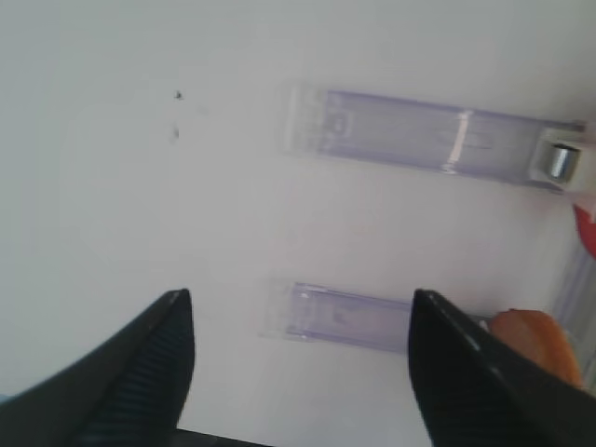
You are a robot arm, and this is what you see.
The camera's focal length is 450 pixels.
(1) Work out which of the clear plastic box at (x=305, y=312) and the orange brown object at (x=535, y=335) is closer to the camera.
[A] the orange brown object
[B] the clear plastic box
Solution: A
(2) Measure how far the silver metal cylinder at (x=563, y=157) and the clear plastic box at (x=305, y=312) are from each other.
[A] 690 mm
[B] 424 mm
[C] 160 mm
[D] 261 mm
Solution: C
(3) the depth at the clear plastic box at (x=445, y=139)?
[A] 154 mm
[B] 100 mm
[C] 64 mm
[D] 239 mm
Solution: D
